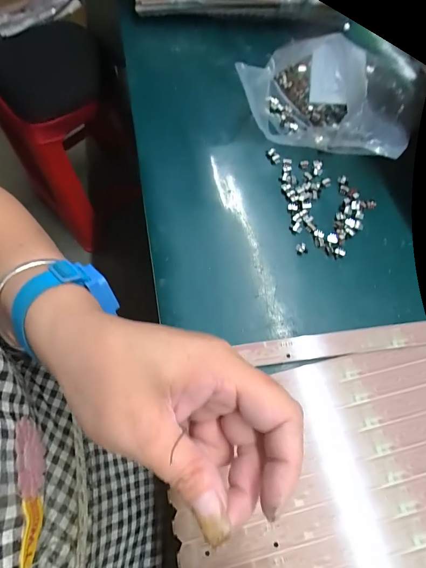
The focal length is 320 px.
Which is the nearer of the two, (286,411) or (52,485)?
(286,411)

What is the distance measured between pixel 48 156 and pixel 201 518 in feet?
3.119

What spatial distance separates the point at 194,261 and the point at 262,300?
0.071m

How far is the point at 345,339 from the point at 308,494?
0.366ft

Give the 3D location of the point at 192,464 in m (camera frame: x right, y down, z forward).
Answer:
(-0.009, 0.080, 0.142)

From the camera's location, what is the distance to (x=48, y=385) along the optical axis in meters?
0.259

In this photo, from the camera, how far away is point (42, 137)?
81.4 centimetres

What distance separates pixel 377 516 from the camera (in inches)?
8.09

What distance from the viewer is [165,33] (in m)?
0.511

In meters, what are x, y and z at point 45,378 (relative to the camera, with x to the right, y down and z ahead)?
(-0.135, 0.076, 0.260)

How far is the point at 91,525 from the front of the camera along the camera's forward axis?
224 millimetres

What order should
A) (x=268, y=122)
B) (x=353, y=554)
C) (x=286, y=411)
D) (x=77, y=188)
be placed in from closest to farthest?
(x=286, y=411) → (x=353, y=554) → (x=268, y=122) → (x=77, y=188)

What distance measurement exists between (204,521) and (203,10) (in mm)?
623

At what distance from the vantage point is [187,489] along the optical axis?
0.460 feet

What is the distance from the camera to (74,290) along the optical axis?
0.614 feet

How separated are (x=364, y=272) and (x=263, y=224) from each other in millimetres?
103

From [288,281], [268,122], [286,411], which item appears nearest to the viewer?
[286,411]

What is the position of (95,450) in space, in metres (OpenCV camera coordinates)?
(-0.091, 0.128, 0.248)

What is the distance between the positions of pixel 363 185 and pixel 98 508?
369 millimetres

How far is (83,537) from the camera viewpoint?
0.713ft

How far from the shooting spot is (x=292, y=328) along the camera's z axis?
0.879 ft

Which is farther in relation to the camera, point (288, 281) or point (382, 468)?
point (288, 281)

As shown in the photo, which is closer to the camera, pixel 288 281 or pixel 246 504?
pixel 246 504
